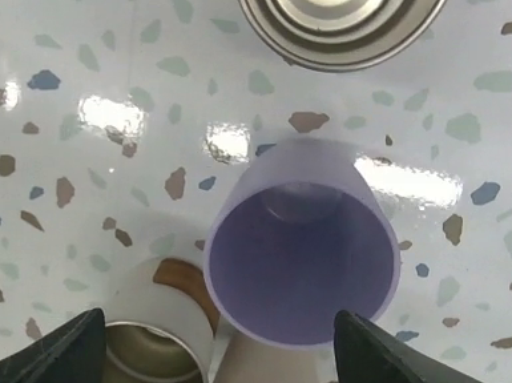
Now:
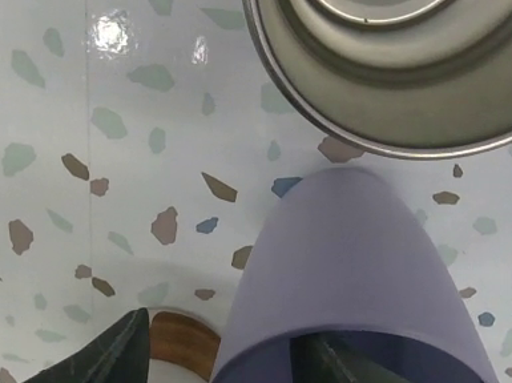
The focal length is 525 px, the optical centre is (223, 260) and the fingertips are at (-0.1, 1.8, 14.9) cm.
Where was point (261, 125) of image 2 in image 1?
[248, 103]
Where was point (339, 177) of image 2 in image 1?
[303, 139]
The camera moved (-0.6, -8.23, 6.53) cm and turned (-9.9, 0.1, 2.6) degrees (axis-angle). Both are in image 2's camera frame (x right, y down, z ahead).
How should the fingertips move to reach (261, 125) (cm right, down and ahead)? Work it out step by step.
In image 1: (248, 103)
Lens distortion: small
With the camera's turn undone = (248, 103) rotated by (9.9, -0.1, -2.6) degrees = (239, -3)
Disparity in y = -3 - 125 = -128 px
Pixels from centre = -3 - 260 = -263 px
Depth = (focal length * move down - pixels from centre * move ahead) / disparity = (525 * (-8.23) - (-263) * 6.53) / (-128) = (-4320.75 - (-1717.39)) / (-128) = -2603.36 / (-128) = 20.3 cm
Right of the camera = (x - centre x) * depth / focal length = (261 - 223) * 20.3 / 525 = 1.5 cm
Down from the camera = (y - centre y) * depth / focal length = (125 - 260) * 20.3 / 525 = -5.2 cm
From the fingertips = (right, down, depth) - fingertips = (1.5, -5.2, 20.3) - (-0.1, 1.8, 14.9) = (1.6, -7.0, 5.4) cm
Between the fingers? no
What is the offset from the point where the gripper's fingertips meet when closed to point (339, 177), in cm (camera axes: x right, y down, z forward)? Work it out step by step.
In image 1: (303, 139)
Lens distortion: small
With the camera's turn undone = (303, 139) rotated by (9.9, -0.1, -2.6) degrees = (299, 35)
Disparity in y = 35 - 177 = -142 px
Pixels from centre = 35 - 260 = -225 px
Depth = (focal length * move down - pixels from centre * move ahead) / disparity = (525 * (-8.23) - (-225) * 6.53) / (-142) = (-4320.75 - (-1469.25)) / (-142) = -2851.5 / (-142) = 20.1 cm
Right of the camera = (x - centre x) * depth / focal length = (339 - 223) * 20.1 / 525 = 4.4 cm
Down from the camera = (y - centre y) * depth / focal length = (177 - 260) * 20.1 / 525 = -3.2 cm
From the fingertips = (right, down, depth) - fingertips = (4.4, -3.2, 20.1) - (-0.1, 1.8, 14.9) = (4.5, -5.0, 5.2) cm
Between the fingers? no
